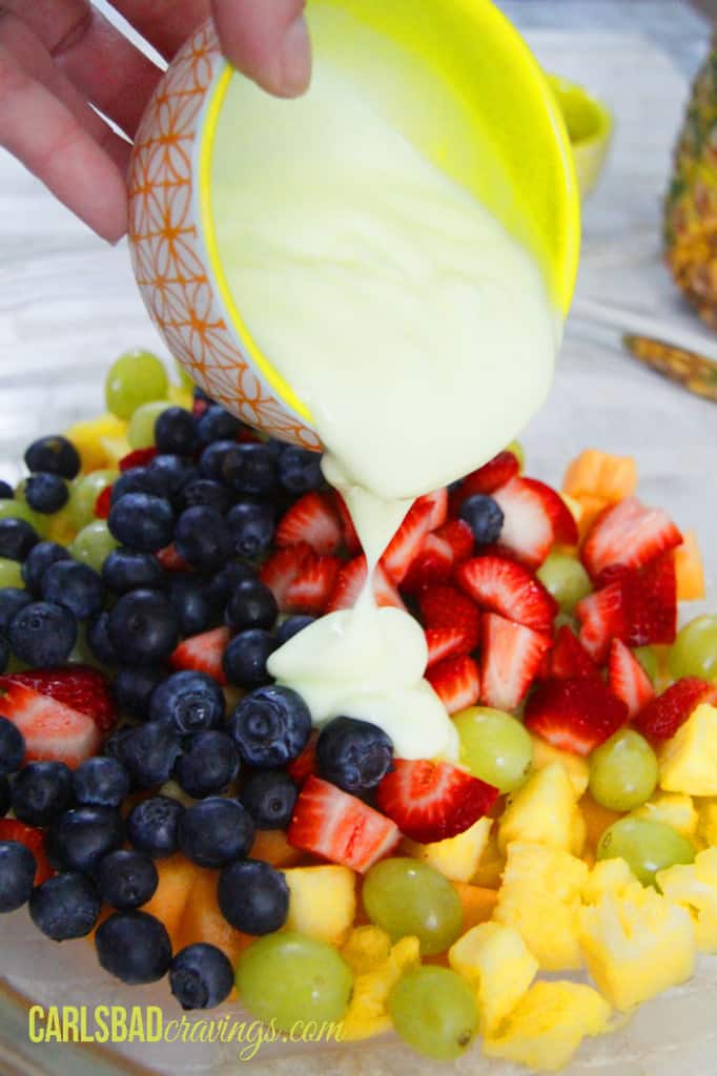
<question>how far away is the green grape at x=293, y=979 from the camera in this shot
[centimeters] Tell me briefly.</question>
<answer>31.2 cm or so.</answer>
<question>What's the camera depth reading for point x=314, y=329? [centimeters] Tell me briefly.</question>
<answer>Estimated at 30.6 cm.</answer>
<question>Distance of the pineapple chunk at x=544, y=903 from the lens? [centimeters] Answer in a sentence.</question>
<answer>It's roughly 32.9 cm from the lens.</answer>
